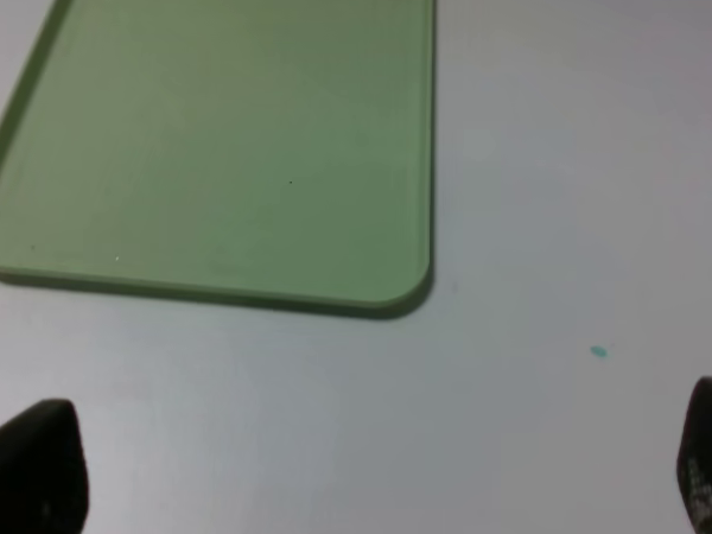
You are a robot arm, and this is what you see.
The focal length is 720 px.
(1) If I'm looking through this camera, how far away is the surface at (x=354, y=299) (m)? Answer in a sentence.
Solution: Seen from the camera, the surface at (x=354, y=299) lies at a depth of 0.393 metres.
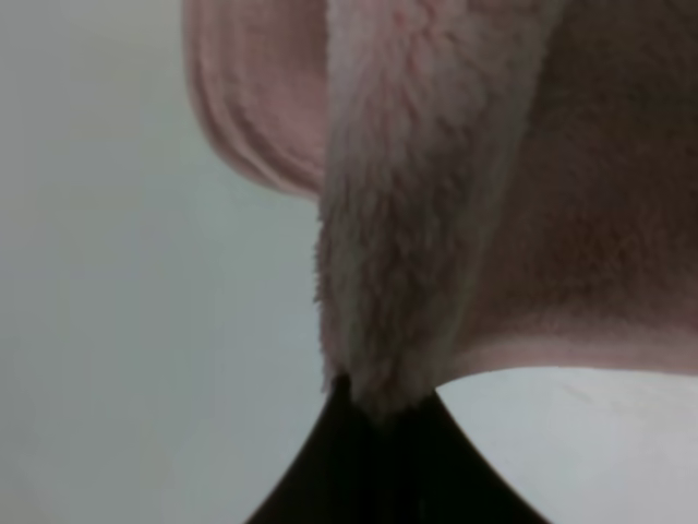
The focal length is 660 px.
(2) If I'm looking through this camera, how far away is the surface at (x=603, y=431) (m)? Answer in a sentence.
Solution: Seen from the camera, the surface at (x=603, y=431) lies at a depth of 0.171 metres.
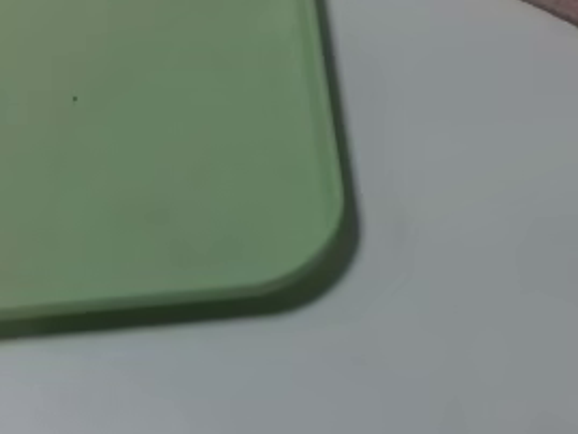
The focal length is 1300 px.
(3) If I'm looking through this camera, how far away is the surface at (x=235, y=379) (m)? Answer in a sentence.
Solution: Seen from the camera, the surface at (x=235, y=379) lies at a depth of 0.377 metres.
